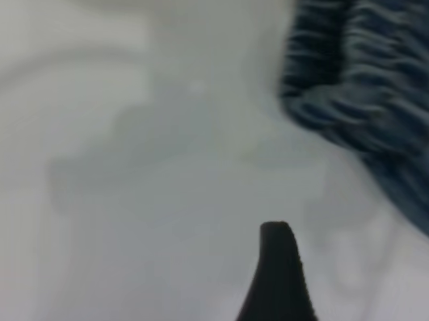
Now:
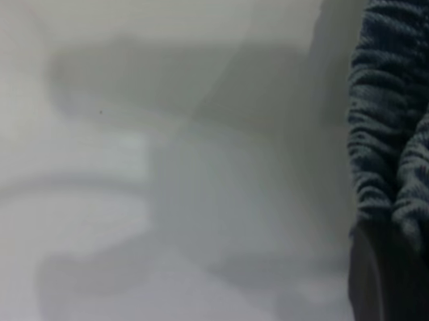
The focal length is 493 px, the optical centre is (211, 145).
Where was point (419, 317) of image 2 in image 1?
on the gripper
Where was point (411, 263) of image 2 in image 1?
on the gripper
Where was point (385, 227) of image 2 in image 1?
on the gripper
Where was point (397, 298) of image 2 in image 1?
on the gripper
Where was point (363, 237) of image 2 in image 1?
on the gripper
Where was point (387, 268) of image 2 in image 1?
on the gripper
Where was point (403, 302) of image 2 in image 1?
on the gripper
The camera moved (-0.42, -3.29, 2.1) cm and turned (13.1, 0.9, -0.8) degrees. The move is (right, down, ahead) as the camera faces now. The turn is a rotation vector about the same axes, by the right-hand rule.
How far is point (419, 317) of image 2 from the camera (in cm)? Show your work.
In image 1: it moves with the camera, so can't triangulate
Depth: about 8.5 cm
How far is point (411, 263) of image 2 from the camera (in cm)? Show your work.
In image 1: it moves with the camera, so can't triangulate
Depth: about 10.3 cm
